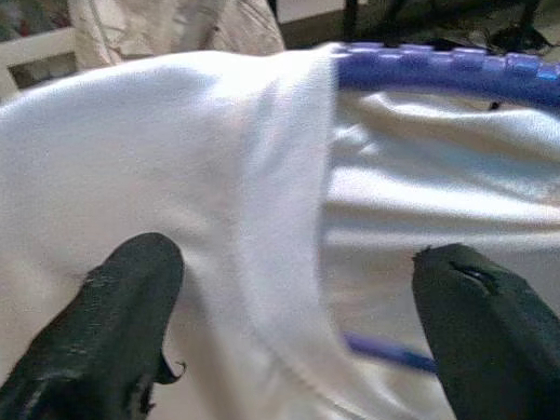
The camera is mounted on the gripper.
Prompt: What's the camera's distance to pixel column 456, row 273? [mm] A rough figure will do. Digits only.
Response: 81

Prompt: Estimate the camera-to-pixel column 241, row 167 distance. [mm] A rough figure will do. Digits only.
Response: 98

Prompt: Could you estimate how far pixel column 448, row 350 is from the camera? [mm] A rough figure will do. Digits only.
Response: 85

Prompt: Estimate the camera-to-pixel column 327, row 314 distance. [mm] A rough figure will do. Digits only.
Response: 119

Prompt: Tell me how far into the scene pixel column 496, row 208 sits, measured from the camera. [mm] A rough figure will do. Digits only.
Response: 118

